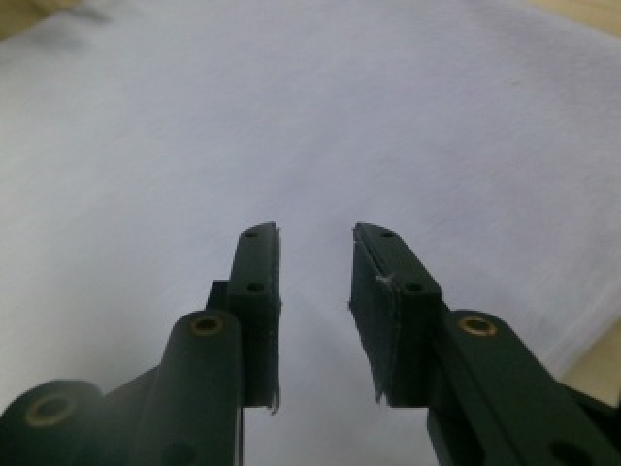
Operator: Which is more close to camera, the point at x=222, y=321 or the cloth at x=160, y=146?
1: the point at x=222, y=321
2: the cloth at x=160, y=146
Robot: 1
Operator: Which is more close to camera, the point at x=78, y=39 or the point at x=412, y=65?
1: the point at x=412, y=65
2: the point at x=78, y=39
Robot: 1
Operator: Which is more close to camera, the point at x=484, y=336 or the point at x=464, y=177?
1: the point at x=464, y=177
2: the point at x=484, y=336
Robot: 2
Operator: Which is more close to camera, the point at x=179, y=65 or the point at x=123, y=367?
1: the point at x=123, y=367
2: the point at x=179, y=65
Robot: 1
Operator: What's the straight distance from the cloth at x=160, y=146 over to the point at x=222, y=321?
1: 199.5 cm
2: 41.3 cm
3: 18.8 cm
4: 90.8 cm
Robot: 3
Operator: I'm wondering how far the point at x=78, y=39 is from the point at x=412, y=65.
1: 11.8 cm
2: 24.1 cm
Robot: 2
